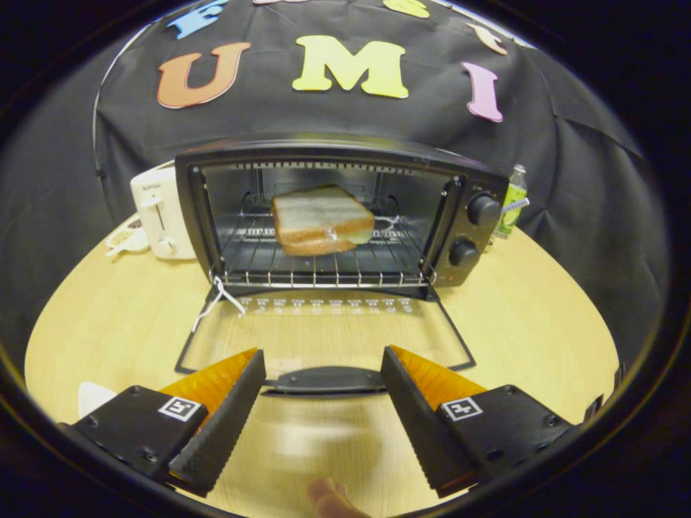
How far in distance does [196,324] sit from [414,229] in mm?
297

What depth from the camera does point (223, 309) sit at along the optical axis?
0.24m

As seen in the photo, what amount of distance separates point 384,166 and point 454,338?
225 mm

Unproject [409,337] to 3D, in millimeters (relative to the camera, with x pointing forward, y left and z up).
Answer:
(241, -73, -98)

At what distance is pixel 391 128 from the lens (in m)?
0.58

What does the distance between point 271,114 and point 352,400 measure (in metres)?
0.73

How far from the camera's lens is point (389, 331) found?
0.809 ft

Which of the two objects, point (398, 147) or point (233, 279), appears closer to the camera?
point (398, 147)

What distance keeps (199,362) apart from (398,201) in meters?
0.36

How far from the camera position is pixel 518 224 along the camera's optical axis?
30.72 inches

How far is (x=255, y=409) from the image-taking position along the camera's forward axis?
5.69 inches

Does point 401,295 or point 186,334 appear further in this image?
point 401,295

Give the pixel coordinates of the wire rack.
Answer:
(319,269)

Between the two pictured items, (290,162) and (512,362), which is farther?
(512,362)

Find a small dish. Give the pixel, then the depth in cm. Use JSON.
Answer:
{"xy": [125, 239], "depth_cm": 31.5}

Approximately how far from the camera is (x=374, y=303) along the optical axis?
0.28 m

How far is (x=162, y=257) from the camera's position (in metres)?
0.29

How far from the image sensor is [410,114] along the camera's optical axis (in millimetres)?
555

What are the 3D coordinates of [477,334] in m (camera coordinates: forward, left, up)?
(0.247, -0.167, -0.105)
